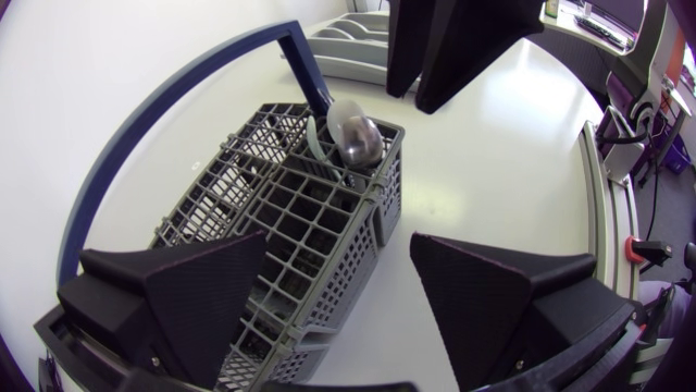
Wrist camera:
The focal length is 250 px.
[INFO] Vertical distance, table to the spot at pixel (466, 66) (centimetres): 19.0
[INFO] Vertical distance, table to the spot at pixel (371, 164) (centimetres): 12.0
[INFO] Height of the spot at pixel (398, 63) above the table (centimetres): 16.5
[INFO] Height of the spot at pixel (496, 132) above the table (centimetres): 0.0
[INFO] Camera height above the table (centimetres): 24.4
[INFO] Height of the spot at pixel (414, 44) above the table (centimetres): 17.3
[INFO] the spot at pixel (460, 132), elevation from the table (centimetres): 0.0
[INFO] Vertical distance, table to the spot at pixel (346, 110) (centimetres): 14.6
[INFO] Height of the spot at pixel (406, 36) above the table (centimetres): 18.0
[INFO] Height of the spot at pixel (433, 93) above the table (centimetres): 17.5
